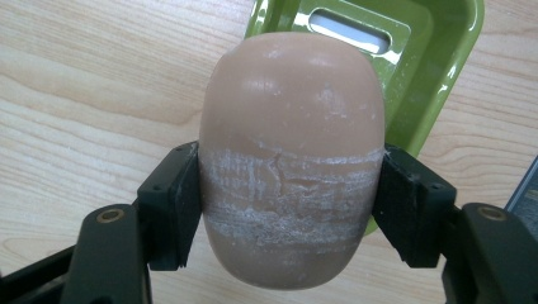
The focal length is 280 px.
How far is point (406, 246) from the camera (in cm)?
7.6
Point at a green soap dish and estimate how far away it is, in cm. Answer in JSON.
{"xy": [415, 34], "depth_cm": 13.6}
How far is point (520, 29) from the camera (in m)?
0.15
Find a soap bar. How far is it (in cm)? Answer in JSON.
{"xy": [292, 128], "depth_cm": 6.8}
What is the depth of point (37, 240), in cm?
18.5
